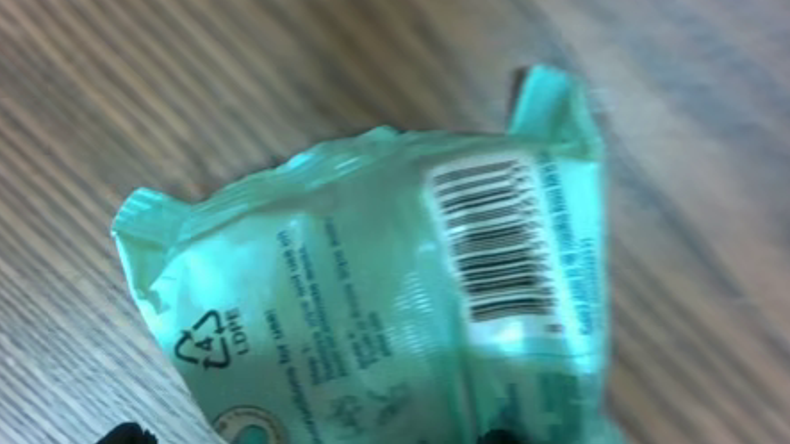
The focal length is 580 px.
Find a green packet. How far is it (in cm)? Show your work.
Pixel: (371, 293)
Edge pixels: (204, 413), (603, 289)
Span in pixels = √((603 − 204)² + (413 − 289)²) = 418 px
Real span ≈ 6.7 cm
Distance = focal length × real span ÷ span in pixels = 580 × 6.7 ÷ 418 = 9.3 cm
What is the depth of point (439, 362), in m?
0.092
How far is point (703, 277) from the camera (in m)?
0.105
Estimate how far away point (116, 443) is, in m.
0.081
